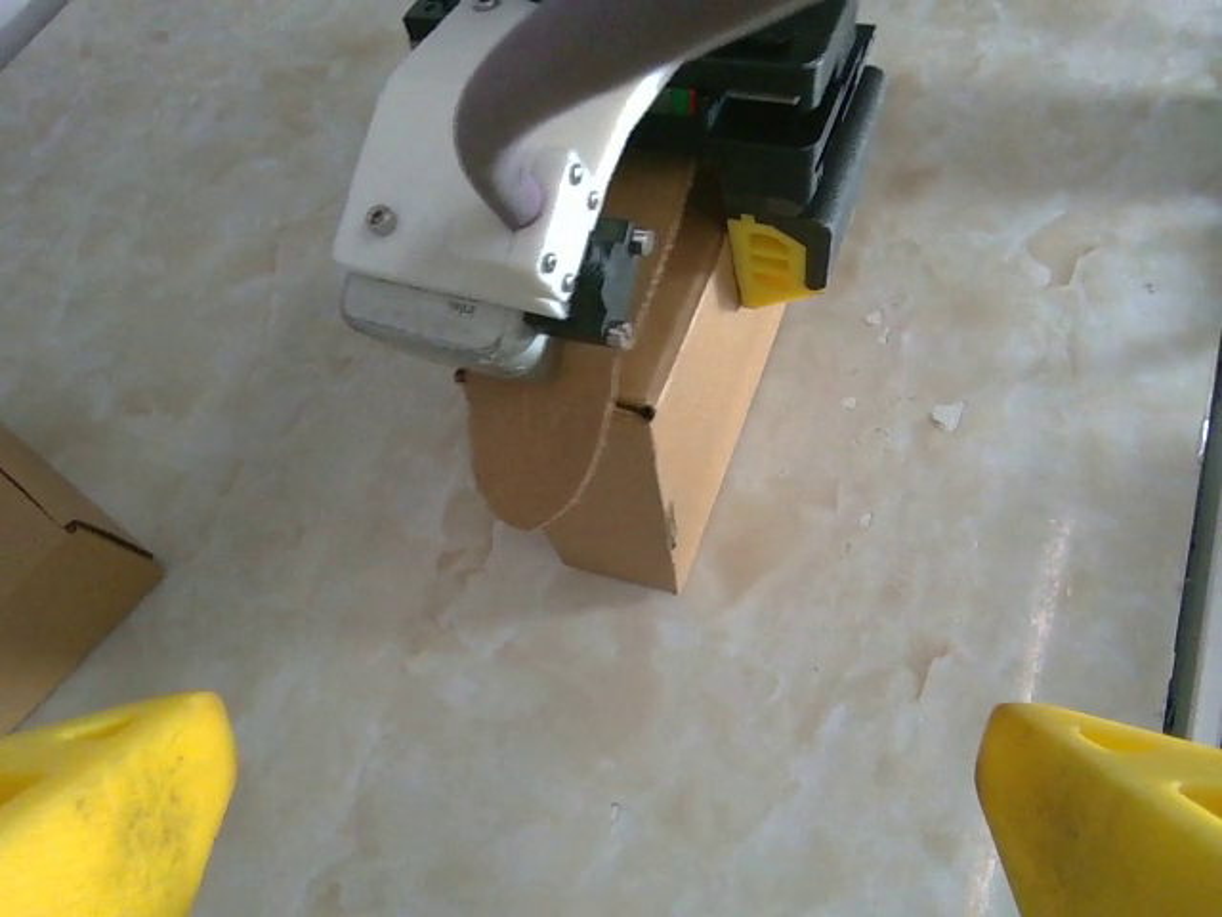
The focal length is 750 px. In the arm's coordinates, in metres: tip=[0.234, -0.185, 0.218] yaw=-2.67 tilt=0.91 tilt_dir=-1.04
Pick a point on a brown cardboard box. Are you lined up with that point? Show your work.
Brown cardboard box: pixel (73, 572)
Where the gripper would land if lowered straight down: (643, 796)
Error right in the image ~ -0.221 m
Error up in the image ~ 0.077 m
Image right, in the arm's axes = (cos(yaw), sin(yaw)) = (cos(-2.67), sin(-2.67)) = (-0.891, -0.454)
Image up, in the arm's axes = (-sin(yaw), cos(yaw)) = (0.454, -0.891)
Move = error right * image right + error up * image up = -0.221 * (-0.891, -0.454) + 0.077 * (0.454, -0.891) = (0.232, 0.032) m
Target = tip + move = (0.234, -0.185) + (0.232, 0.032) = (0.466, -0.153) m
Length of the move = sqrt(0.232**2 + 0.032**2) = 0.234 m
Lined up (within 0.02 m)? 0.234 >= 0.02, so no
